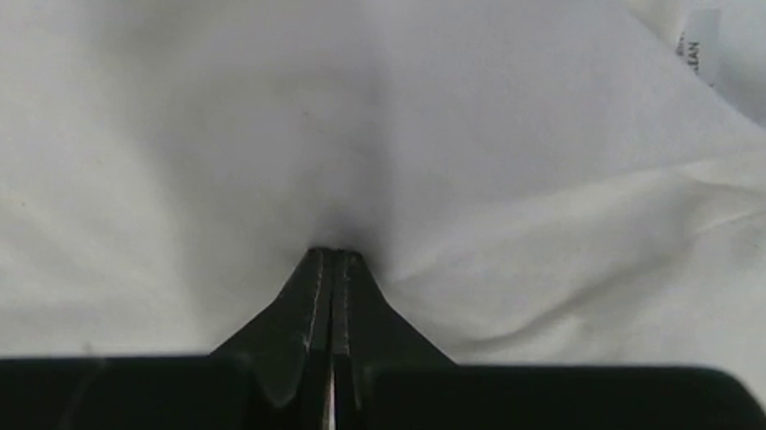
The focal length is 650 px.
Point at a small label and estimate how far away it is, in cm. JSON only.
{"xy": [697, 48], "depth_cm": 12.3}
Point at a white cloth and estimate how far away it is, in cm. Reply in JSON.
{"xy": [153, 43], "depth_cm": 12.6}
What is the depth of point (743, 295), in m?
0.14
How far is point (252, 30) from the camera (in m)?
0.12
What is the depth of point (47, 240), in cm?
13.8
